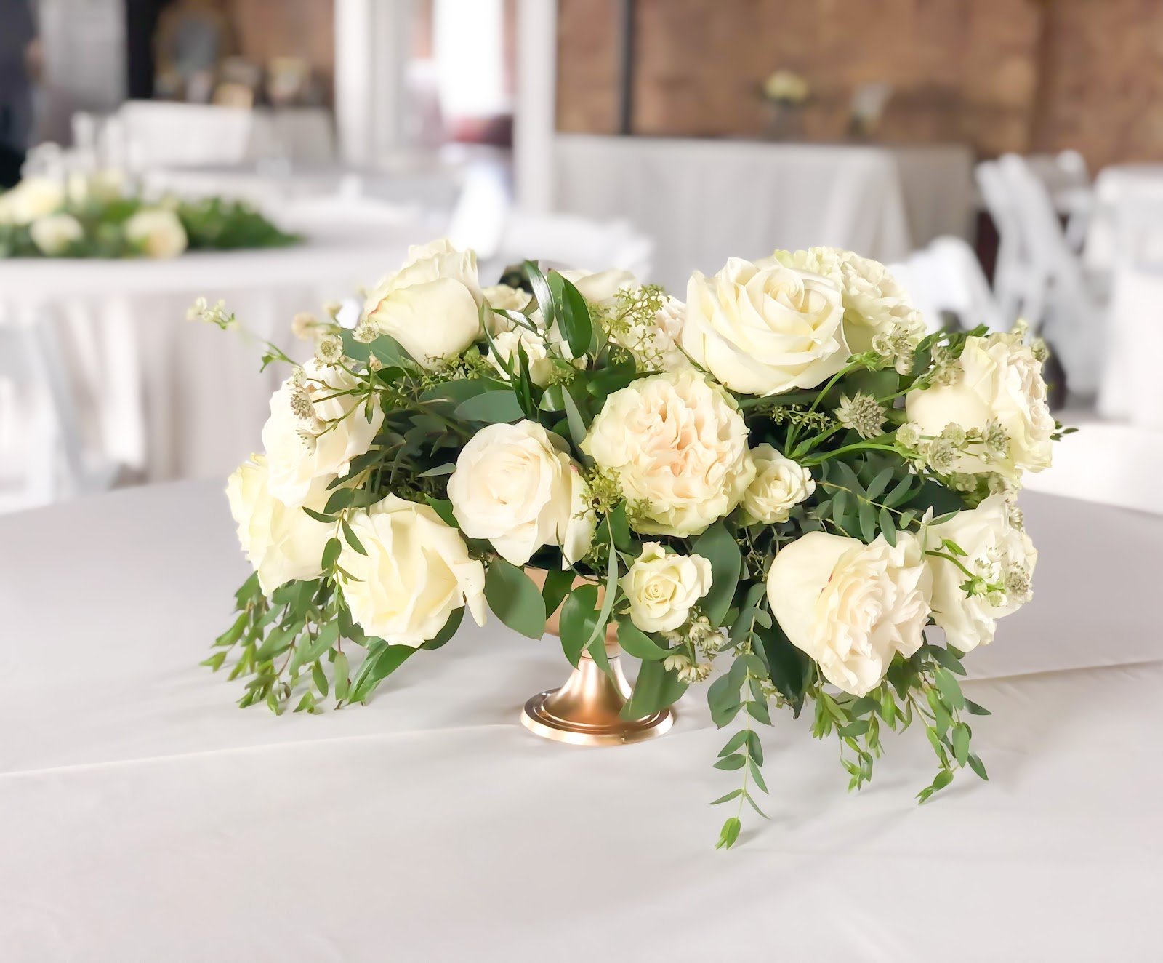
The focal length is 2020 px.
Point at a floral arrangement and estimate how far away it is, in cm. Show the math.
Pixel: (647, 492)
Edge pixels: (234, 481), (1019, 516)
Apparent span = √((1019 - 234)² + (516 - 481)²) = 786 px
Physical span ≈ 46.3 cm
Distance from the camera = focal length · physical span / apparent span = 2020 · 46.3 / 786 = 119.0 cm
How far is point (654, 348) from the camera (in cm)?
122.7
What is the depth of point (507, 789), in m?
1.245
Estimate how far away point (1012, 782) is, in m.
1.265
